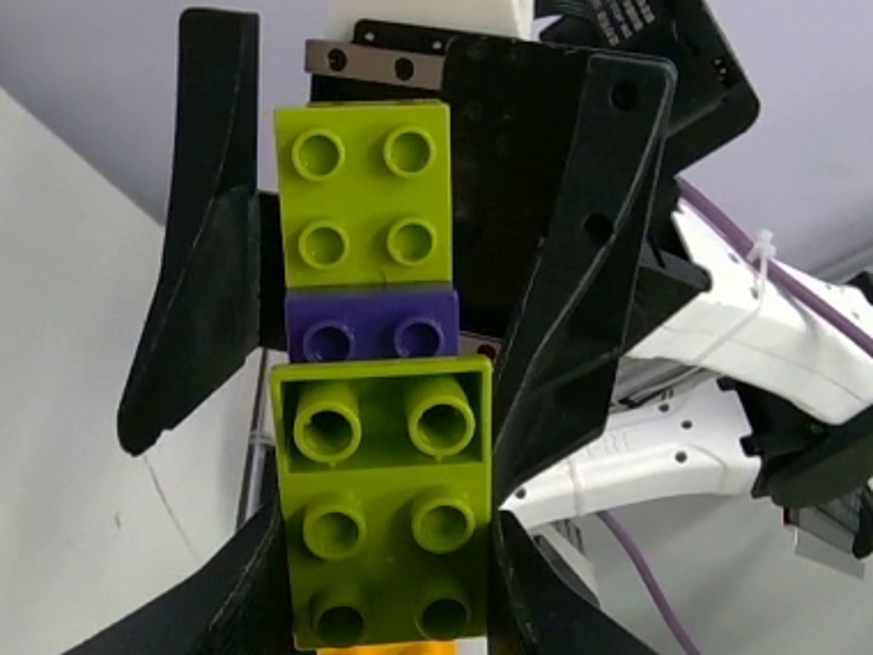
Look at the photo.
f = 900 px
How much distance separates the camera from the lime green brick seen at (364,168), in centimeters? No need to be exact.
13 centimeters
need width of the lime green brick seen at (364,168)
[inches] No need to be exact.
1 inch
